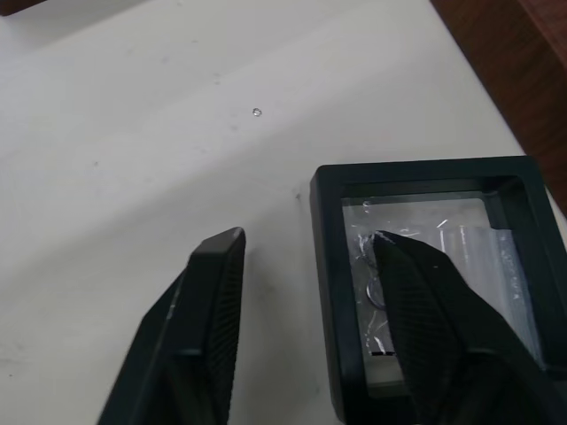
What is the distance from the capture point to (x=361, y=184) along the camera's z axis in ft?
0.324

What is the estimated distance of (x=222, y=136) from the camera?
0.116 m

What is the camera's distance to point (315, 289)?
0.102m

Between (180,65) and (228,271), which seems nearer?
(228,271)

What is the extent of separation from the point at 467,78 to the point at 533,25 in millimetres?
25

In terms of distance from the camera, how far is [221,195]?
0.109m

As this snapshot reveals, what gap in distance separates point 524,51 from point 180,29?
0.120 meters

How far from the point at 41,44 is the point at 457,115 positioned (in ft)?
0.501

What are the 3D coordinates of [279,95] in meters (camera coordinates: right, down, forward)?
(-0.001, -0.042, 0.122)

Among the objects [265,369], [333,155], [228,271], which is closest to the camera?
[228,271]

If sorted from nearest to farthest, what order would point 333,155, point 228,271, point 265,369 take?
point 228,271 → point 265,369 → point 333,155

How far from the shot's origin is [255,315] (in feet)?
0.325

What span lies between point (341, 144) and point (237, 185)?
0.124ft

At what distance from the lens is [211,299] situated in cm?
6.2

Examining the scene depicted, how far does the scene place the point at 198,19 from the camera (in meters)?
0.130

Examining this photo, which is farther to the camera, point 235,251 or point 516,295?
point 516,295

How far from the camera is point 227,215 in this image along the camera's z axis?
0.107m

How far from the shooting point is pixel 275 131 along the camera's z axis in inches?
4.63

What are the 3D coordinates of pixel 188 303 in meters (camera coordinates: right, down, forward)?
(-0.017, 0.016, 0.062)

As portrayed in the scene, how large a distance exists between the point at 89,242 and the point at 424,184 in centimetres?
10.1

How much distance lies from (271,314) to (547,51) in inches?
4.61

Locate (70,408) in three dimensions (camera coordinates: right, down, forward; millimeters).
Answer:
(-55, 51, 89)

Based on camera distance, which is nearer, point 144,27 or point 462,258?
point 462,258
